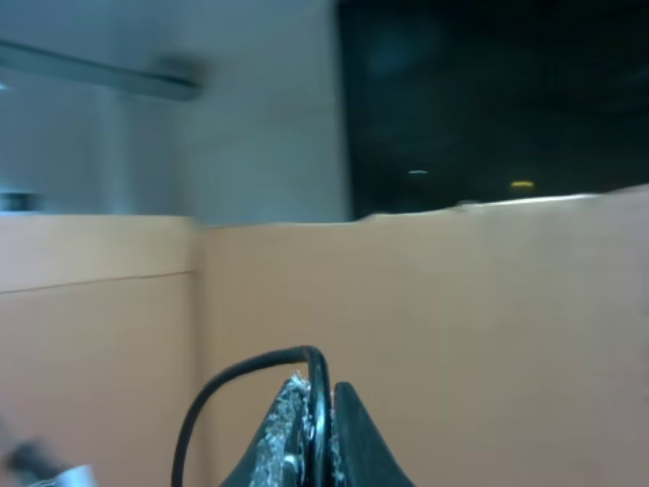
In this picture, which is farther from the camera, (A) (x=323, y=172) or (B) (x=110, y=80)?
(B) (x=110, y=80)

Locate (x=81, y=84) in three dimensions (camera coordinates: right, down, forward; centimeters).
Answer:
(-178.5, -117.0, 321.9)

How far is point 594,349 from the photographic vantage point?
517 millimetres

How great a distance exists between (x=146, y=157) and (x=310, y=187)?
1.421 metres

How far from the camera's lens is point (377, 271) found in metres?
0.719

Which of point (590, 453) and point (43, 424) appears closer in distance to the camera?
point (590, 453)

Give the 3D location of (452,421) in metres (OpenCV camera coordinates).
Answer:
(0.189, 0.263, 0.646)

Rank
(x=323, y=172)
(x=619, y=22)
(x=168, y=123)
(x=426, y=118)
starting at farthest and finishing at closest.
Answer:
(x=168, y=123) > (x=323, y=172) > (x=426, y=118) > (x=619, y=22)

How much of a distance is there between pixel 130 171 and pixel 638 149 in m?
3.420

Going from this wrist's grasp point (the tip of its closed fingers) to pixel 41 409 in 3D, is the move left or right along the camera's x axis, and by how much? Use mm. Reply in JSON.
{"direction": "left", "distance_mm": 553}

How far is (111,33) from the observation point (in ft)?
11.171

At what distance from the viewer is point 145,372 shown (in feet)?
3.323

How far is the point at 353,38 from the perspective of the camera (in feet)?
10.185

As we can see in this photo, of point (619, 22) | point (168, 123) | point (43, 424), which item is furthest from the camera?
point (168, 123)

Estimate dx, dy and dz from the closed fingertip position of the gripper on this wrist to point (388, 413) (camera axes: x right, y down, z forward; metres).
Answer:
(0.105, 0.244, 0.624)

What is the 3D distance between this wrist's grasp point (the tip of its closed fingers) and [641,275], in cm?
52.4

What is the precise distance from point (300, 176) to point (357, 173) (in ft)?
1.355

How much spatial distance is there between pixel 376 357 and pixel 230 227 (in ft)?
1.462

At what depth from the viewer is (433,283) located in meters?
0.654

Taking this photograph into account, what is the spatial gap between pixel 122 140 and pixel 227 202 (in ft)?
3.072

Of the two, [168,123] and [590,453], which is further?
[168,123]

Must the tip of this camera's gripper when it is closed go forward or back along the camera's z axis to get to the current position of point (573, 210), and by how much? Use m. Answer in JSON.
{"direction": "forward", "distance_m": 0.429}

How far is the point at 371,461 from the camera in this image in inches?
2.41

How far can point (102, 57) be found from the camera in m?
3.338

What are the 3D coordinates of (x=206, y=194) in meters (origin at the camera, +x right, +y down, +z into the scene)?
(-0.980, -0.410, 3.652)

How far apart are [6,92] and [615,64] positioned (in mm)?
3725

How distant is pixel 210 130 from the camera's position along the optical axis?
11.774 feet
